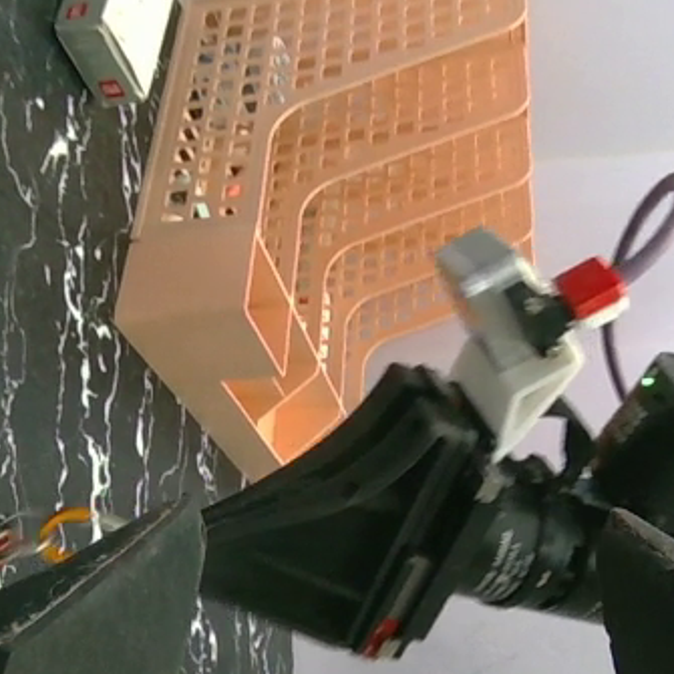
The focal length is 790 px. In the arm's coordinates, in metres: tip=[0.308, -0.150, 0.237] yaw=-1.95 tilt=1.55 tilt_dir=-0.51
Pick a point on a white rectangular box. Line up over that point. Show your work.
White rectangular box: pixel (117, 9)
Going straight down, the gripper lands: left of the image
Error right in the image ≈ 0.095 m
Error up in the image ≈ 0.378 m
Image right, in the arm's axes = (cos(yaw), sin(yaw)) = (cos(-1.95), sin(-1.95)) = (-0.370, -0.929)
Image up, in the arm's axes = (-sin(yaw), cos(yaw)) = (0.929, -0.370)
Move = error right * image right + error up * image up = 0.095 * (-0.370, -0.929) + 0.378 * (0.929, -0.370) = (0.316, -0.228) m
Goal = tip + move = (0.308, -0.150) + (0.316, -0.228) = (0.624, -0.378) m
Length of the move = sqrt(0.316^2 + (-0.228)^2) = 0.390 m
Lined up to begin with (within 0.02 m)? 0.390 >= 0.02, so no
